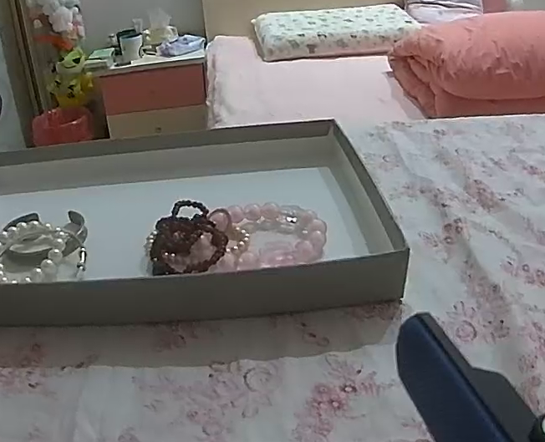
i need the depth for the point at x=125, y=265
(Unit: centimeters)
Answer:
33.3 cm, roughly.
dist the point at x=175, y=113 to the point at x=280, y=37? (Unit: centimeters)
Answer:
Around 55.8 cm.
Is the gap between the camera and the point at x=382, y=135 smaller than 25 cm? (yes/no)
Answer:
no
